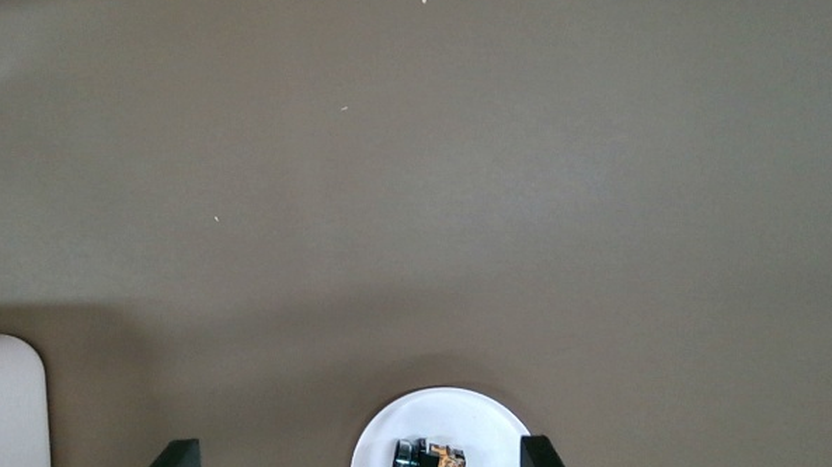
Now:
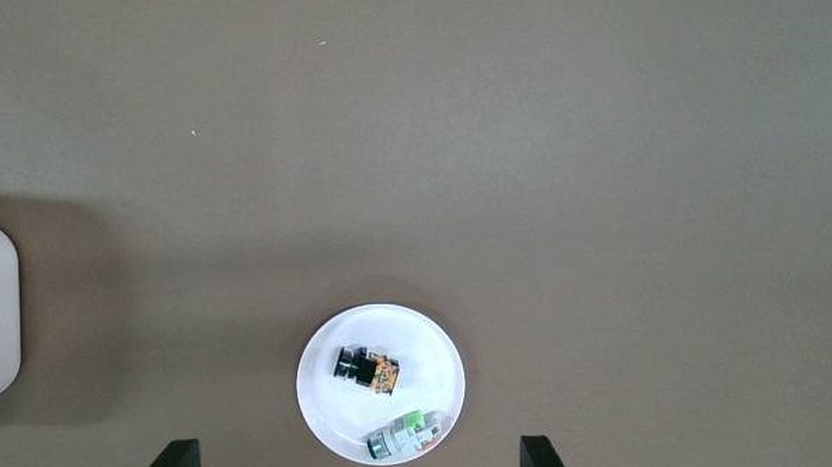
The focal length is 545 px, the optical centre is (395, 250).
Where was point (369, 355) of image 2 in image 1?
[430, 448]
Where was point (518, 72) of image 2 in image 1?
[562, 112]
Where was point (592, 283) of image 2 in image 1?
[681, 341]
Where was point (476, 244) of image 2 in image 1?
[538, 309]
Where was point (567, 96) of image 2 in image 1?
[621, 131]
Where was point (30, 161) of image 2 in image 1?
[53, 266]
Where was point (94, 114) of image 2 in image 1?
[115, 210]
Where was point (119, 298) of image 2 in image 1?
[151, 403]
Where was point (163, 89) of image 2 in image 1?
[182, 176]
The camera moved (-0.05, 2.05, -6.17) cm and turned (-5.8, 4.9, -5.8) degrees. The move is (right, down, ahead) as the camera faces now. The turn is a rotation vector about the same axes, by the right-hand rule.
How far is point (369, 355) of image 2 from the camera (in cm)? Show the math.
In image 1: (430, 448)
Lens distortion: small
With the camera's turn undone = (430, 448) rotated by (5.8, -4.9, 5.8) degrees = (366, 388)
Shift in y = 388 - 355 = 33 px
Pixels from centre = 388 - 250 = 138 px
Depth = (focal length × move down - pixels from centre × move ahead) / shift = (545 × 2.05 - 138 × (-6.17)) / 33 = (1117.25 - (-851.46)) / 33 = 1968.71 / 33 = 59.7 cm
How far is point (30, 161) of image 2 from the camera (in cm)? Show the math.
In image 1: (53, 266)
Lens distortion: small
With the camera's turn undone = (53, 266) rotated by (5.8, -4.9, 5.8) degrees = (-15, 171)
Shift in x = -15 - 30 = -45 px
Pixels from centre = -15 - 395 = -410 px
Depth = (focal length × move right - pixels from centre × move ahead) / shift = (545 × (-0.05) - (-410) × (-6.17)) / (-45) = (-27.25 - 2529.7) / (-45) = -2556.95 / (-45) = 56.8 cm
